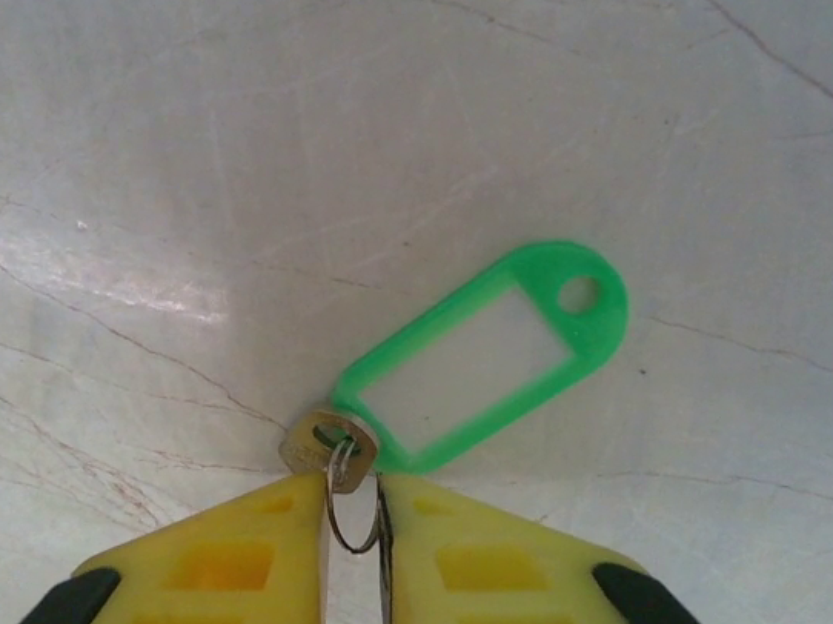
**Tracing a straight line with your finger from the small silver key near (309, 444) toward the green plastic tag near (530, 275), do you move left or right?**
Right

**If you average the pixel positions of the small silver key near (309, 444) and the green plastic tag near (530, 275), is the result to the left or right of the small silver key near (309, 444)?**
Right

